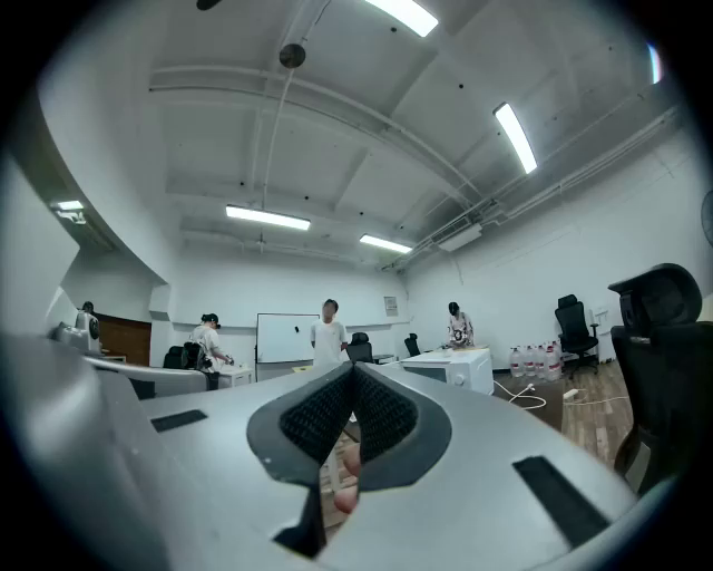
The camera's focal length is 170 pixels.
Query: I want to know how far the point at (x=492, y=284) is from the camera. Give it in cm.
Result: Maybe 299.1 centimetres.
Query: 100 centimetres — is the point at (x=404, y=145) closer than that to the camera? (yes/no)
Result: No.
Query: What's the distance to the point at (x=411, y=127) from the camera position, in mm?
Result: The depth is 1802 millimetres.
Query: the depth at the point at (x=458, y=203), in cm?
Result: Looks like 308.0 centimetres.
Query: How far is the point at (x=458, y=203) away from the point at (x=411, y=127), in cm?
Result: roughly 194.6 centimetres
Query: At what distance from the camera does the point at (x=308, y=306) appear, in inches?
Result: Estimated at 142.6 inches.
